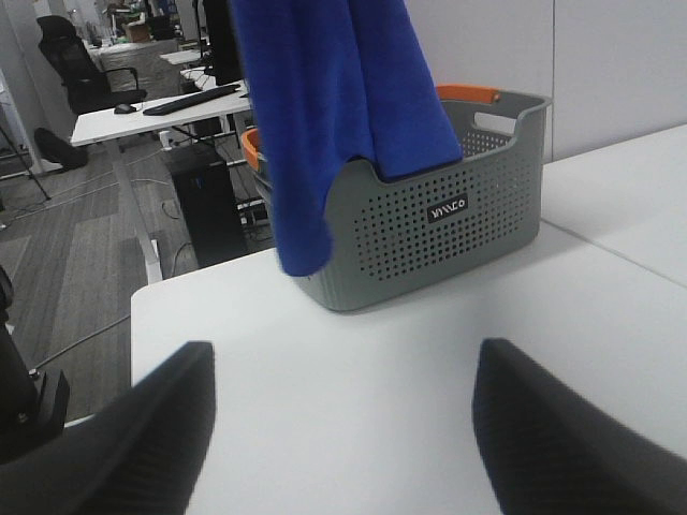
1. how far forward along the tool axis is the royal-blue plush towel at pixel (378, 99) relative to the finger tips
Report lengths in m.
Around 0.40 meters to go.
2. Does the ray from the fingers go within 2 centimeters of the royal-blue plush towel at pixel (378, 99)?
no
